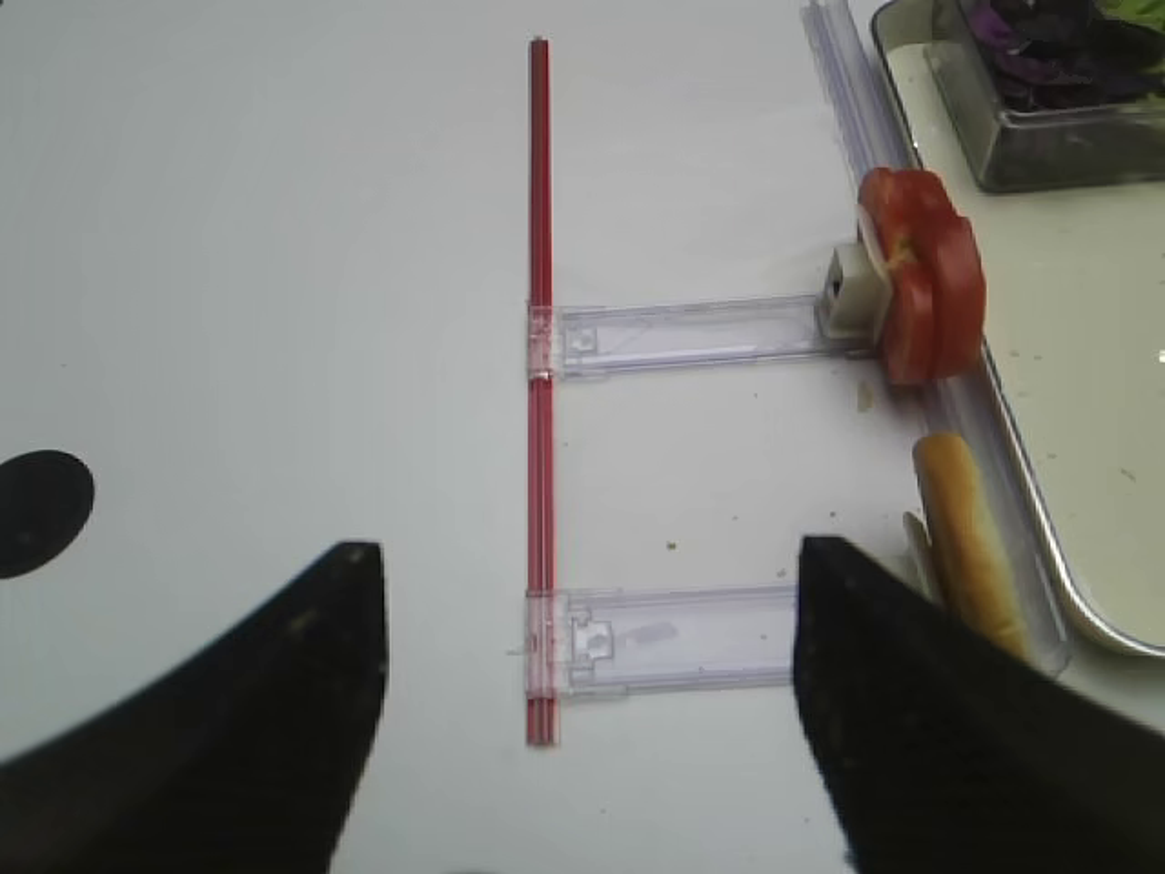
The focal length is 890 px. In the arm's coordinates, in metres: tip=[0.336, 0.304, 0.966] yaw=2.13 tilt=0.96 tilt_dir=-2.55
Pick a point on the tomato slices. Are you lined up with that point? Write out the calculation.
Tomato slices: at (925, 301)
Spot straight below the gripper: (611, 830)
Gap right in the image ≈ 0.121 m
Gap up in the image ≈ 0.169 m
Image right, in the arm's axes = (cos(yaw), sin(yaw)) = (cos(2.13), sin(2.13)) = (-0.531, 0.848)
Image up, in the arm's axes = (-sin(yaw), cos(yaw)) = (-0.848, -0.531)
Move = gap right × image right + gap up × image up = 0.121 × (-0.531, 0.848) + 0.169 × (-0.848, -0.531) = (-0.208, 0.013) m
Goal = tip + move = (0.336, 0.304) + (-0.208, 0.013) = (0.128, 0.317) m
Length of the move = √((-0.208)² + 0.013²) = 0.208 m
Lined up (within 0.02 m)? 0.208 ≥ 0.02, so no
